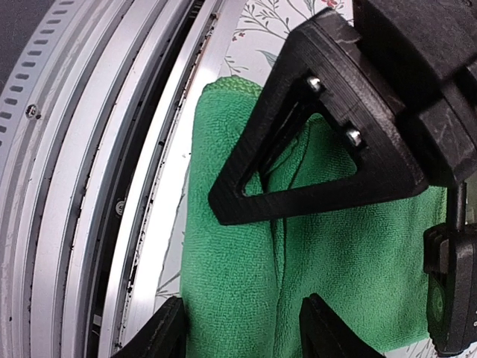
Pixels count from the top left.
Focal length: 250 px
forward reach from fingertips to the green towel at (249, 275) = 0.7cm.
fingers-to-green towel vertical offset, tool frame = Up by 1.1cm.
